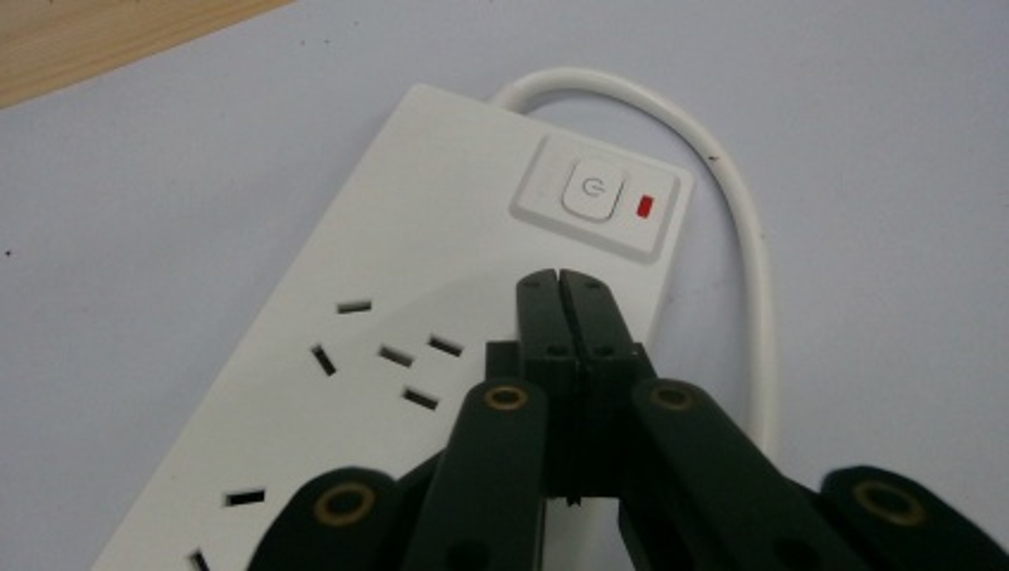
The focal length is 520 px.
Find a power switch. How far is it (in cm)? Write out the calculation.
Location: (598, 179)
Endpoints: (569, 179), (617, 198)
Apparent size = sqrt((617 - 569)**2 + (198 - 179)**2) = 52 px
Real size ~ 1.3 cm
Depth = focal length * real size / apparent size = 520 * 1.3 / 52 = 13.0 cm
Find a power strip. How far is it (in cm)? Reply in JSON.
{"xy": [484, 196], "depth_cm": 13.2}
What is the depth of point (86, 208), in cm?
15.8
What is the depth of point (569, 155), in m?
0.137
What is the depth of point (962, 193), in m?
0.167
